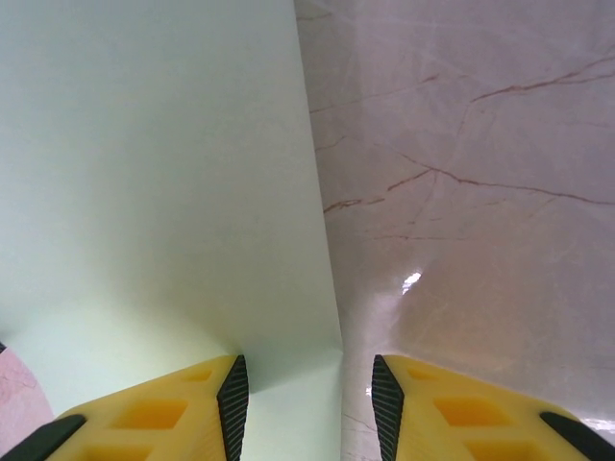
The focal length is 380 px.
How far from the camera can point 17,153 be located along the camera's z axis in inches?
4.17

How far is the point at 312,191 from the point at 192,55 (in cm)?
4.1

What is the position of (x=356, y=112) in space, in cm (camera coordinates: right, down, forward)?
(1.1, -2.5, 7.8)

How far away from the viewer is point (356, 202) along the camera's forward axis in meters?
0.09

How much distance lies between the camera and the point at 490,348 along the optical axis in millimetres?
87

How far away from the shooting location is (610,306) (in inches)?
2.86

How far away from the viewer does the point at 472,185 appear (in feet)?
0.24

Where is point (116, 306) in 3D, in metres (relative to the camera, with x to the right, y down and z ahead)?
(-0.060, 0.024, 0.121)

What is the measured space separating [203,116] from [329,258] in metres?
0.05

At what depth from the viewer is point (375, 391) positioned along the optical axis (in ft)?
0.29

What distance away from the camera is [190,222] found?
0.331ft

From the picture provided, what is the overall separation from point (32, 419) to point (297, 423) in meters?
0.23

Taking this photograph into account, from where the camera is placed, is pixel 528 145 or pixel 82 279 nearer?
pixel 528 145

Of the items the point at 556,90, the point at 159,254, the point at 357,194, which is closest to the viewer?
the point at 556,90

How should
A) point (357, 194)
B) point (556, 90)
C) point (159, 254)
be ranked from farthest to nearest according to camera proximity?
point (159, 254) → point (357, 194) → point (556, 90)

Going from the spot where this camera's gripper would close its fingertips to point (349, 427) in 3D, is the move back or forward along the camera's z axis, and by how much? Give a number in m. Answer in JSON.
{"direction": "forward", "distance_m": 0.027}

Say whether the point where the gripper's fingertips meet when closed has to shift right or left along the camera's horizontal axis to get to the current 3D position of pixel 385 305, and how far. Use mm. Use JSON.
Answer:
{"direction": "right", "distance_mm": 19}

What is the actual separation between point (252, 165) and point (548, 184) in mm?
62

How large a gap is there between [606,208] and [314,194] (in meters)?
0.06

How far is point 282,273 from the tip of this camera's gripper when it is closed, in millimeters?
26

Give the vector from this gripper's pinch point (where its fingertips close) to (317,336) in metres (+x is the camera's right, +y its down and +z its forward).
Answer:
(0.003, -0.006, 0.013)

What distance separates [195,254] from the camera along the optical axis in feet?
0.34

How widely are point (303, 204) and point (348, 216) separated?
11 mm

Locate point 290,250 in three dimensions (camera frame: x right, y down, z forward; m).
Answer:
(-0.003, 0.005, 0.097)

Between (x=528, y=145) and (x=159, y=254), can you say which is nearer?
(x=528, y=145)

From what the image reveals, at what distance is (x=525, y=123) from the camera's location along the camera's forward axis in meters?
0.07
